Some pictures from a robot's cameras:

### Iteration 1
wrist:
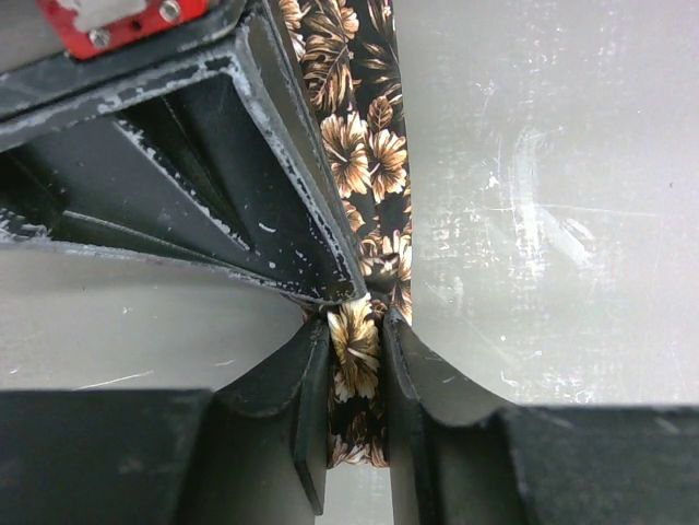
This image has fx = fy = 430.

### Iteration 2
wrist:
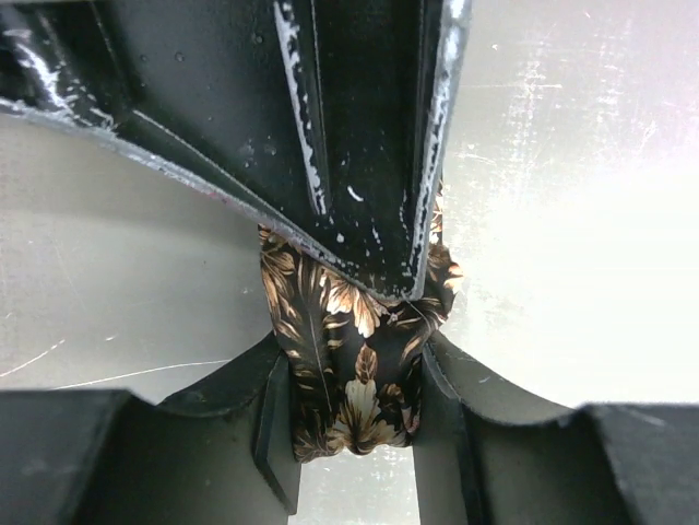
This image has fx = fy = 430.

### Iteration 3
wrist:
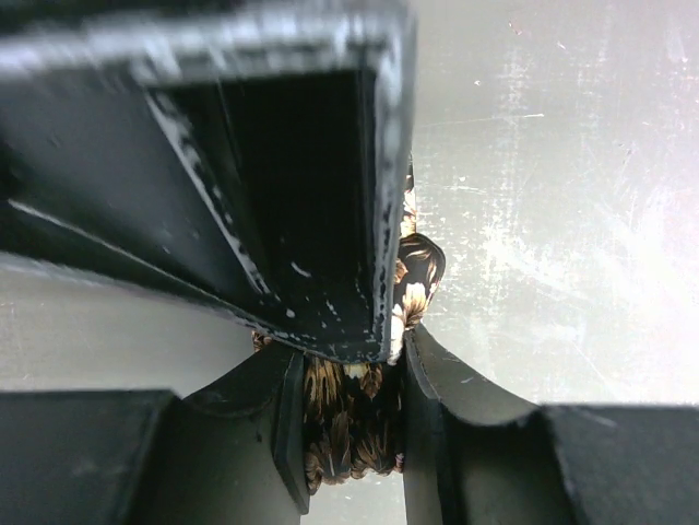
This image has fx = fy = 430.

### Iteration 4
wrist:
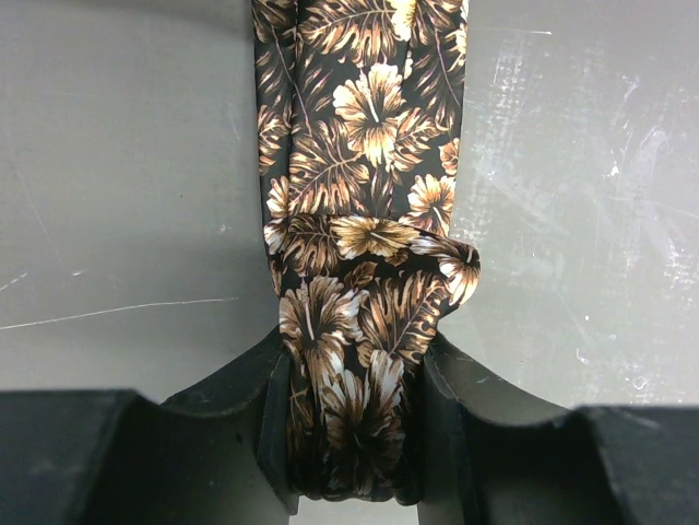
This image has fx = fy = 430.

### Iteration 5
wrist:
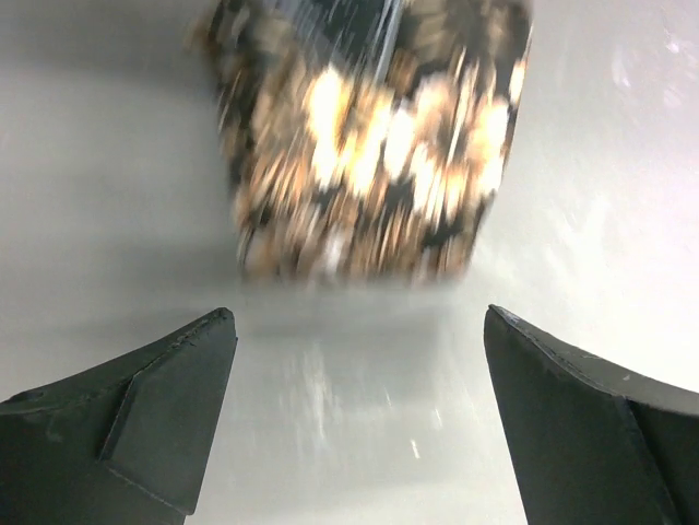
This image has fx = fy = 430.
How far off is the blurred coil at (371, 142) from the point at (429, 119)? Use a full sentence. The blurred coil at (371, 142) lies at a distance from the point at (429, 119) of about 0.6 inches.
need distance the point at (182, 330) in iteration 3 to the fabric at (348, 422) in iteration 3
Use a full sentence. The segment joining the point at (182, 330) in iteration 3 and the fabric at (348, 422) in iteration 3 has a length of 3.1 inches.
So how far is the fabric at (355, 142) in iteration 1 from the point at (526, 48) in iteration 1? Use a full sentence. In the real scene, the fabric at (355, 142) in iteration 1 and the point at (526, 48) in iteration 1 are separated by 2.5 inches, point to point.
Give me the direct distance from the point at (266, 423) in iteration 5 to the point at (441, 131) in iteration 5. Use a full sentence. Going straight from the point at (266, 423) in iteration 5 to the point at (441, 131) in iteration 5 covers 5.2 inches.
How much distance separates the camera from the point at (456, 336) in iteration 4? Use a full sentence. Seen from the camera, the point at (456, 336) in iteration 4 lies at a depth of 6.3 inches.
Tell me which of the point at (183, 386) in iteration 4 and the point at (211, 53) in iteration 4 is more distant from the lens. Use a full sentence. Of the point at (183, 386) in iteration 4 and the point at (211, 53) in iteration 4, the one sitting further away is the point at (183, 386) in iteration 4.
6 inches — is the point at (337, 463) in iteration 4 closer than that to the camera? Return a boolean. true
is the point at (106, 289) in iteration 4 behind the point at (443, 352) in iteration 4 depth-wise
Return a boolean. true
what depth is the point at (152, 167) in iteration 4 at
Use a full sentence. From where the picture was taken, the point at (152, 167) in iteration 4 is about 5.6 inches away.
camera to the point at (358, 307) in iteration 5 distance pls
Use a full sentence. Along the camera's viewing axis, the point at (358, 307) in iteration 5 is 6.6 inches out.
